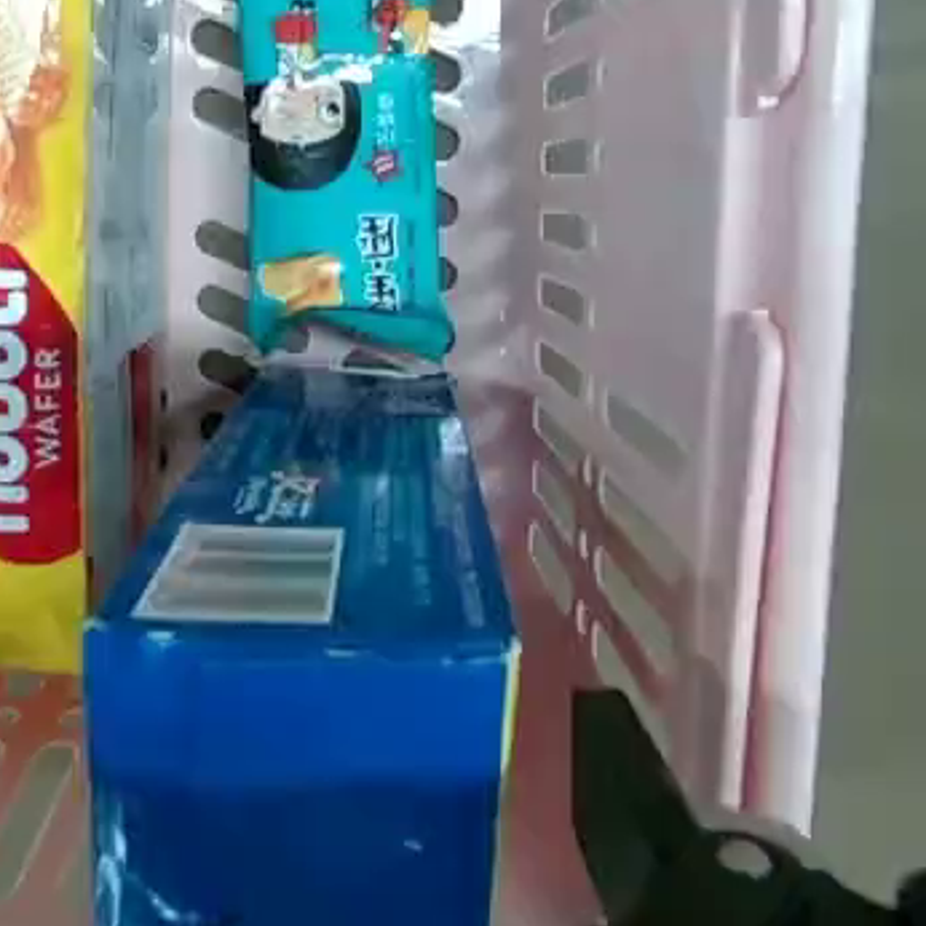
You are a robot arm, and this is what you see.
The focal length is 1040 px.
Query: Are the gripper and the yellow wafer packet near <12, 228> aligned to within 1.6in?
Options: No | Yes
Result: No
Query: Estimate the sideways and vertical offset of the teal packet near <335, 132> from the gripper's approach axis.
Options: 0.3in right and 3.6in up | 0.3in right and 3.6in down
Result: 0.3in right and 3.6in up
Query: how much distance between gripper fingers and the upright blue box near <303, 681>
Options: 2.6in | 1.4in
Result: 1.4in
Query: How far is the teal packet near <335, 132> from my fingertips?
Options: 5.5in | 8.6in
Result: 5.5in
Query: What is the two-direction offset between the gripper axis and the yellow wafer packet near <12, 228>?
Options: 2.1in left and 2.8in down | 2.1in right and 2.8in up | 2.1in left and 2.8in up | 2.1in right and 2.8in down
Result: 2.1in left and 2.8in up
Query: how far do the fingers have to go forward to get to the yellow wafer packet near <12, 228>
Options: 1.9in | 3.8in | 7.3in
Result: 1.9in
